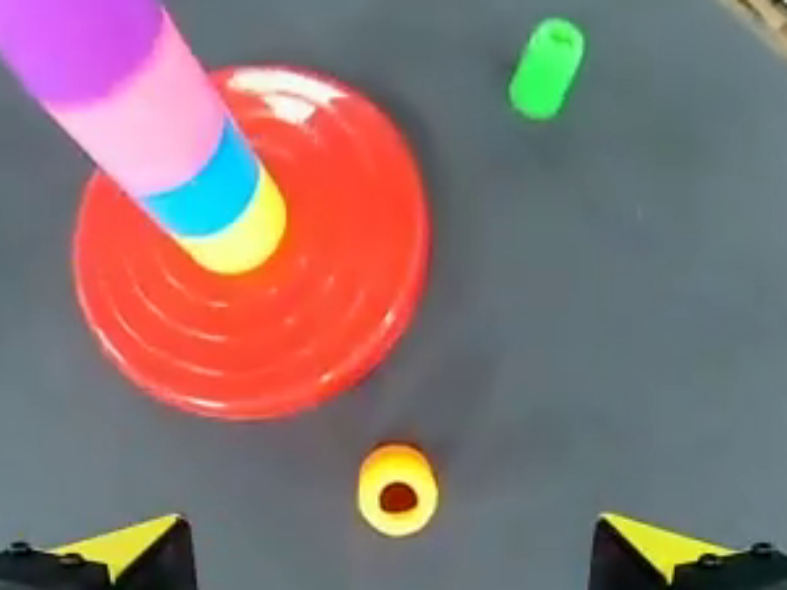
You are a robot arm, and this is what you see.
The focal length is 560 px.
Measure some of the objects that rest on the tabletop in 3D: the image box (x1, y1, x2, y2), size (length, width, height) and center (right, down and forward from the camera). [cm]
1. orange ring: [357, 443, 438, 538], [3.0, 2.6, 5.4], [0.1, 7.4, 21.0] cm
2. green cylinder: [509, 18, 585, 121], [2.7, 2.6, 5.0], [7.2, -10.9, 24.8] cm

